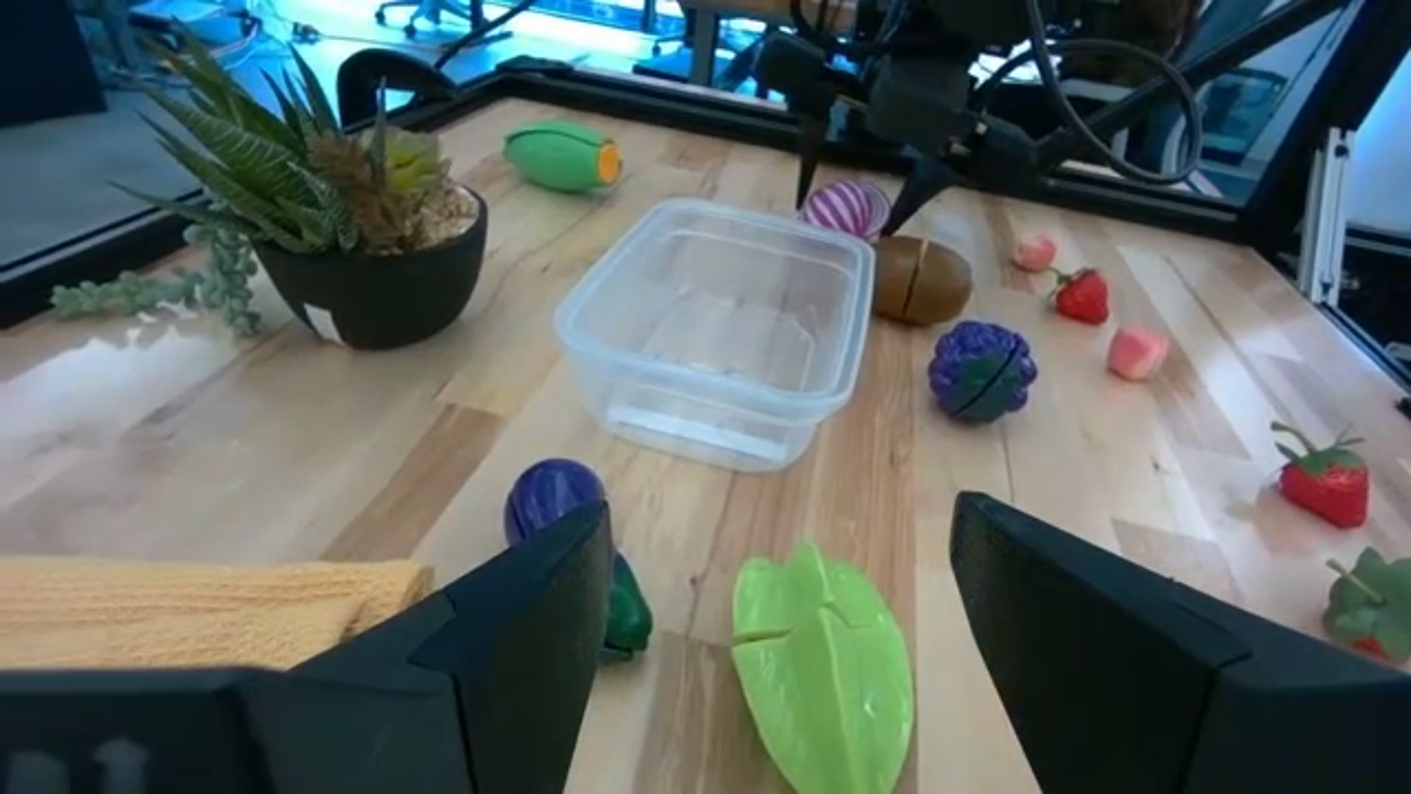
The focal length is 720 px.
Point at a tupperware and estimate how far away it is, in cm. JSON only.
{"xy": [717, 331], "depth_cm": 39.4}
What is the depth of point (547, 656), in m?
0.078
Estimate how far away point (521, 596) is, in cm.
7.3
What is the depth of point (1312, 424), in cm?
40.4
